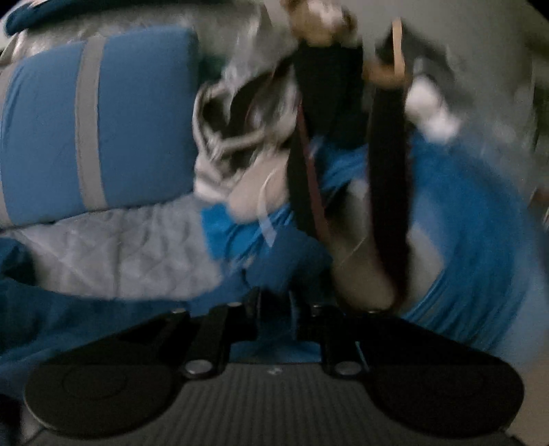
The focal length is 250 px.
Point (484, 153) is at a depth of 37.1 cm.
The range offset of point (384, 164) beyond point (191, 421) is 20.4 cm.
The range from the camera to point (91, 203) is 34.5 cm.
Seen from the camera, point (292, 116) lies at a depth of 36.0 cm.
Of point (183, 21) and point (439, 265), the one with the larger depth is point (183, 21).
